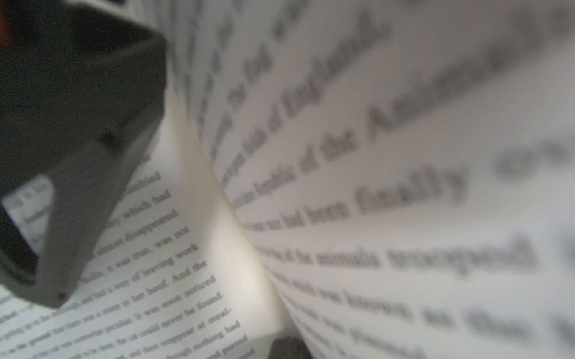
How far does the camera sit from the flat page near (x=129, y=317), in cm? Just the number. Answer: 10.0
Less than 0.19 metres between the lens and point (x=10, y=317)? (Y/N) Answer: Y
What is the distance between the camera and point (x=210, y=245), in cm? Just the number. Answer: 9.9
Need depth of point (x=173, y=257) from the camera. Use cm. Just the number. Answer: 10.0
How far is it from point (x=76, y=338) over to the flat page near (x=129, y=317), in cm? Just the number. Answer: 2.3
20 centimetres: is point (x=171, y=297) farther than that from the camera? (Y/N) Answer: N
